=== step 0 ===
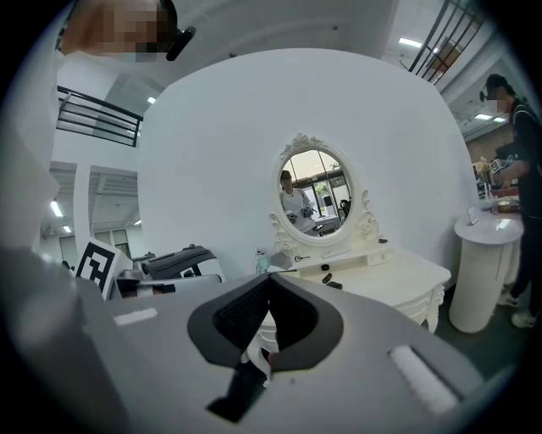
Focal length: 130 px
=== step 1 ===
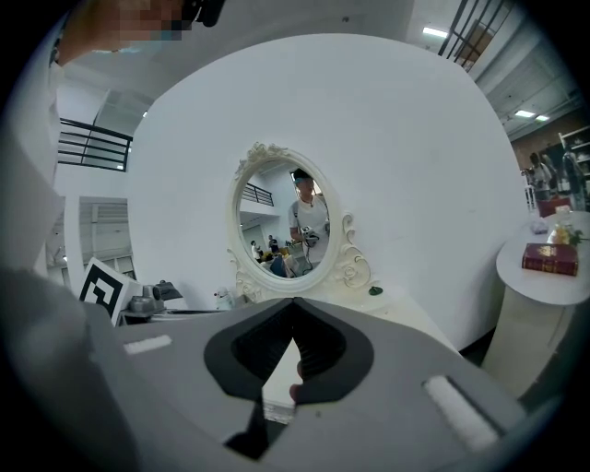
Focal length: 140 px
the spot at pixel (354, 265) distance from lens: 53 cm
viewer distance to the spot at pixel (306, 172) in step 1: 57 cm
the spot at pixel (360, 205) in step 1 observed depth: 51 cm
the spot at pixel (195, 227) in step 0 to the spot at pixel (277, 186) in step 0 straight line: 82 cm
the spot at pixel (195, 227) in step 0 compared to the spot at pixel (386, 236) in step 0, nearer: The spot at pixel (386, 236) in step 0
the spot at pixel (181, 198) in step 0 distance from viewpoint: 110 cm
